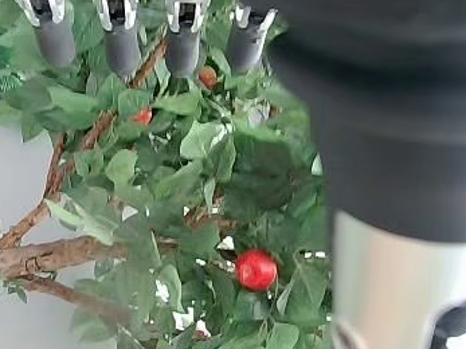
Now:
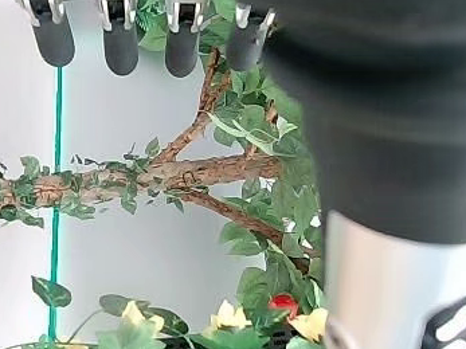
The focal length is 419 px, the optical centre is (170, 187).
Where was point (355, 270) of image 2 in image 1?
on the gripper
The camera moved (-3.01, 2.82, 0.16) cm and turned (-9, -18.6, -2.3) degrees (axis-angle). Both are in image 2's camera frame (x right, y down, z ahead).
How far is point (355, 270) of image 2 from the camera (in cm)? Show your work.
Same point in image 1: it moves with the camera, so can't triangulate
Depth: about 6.8 cm
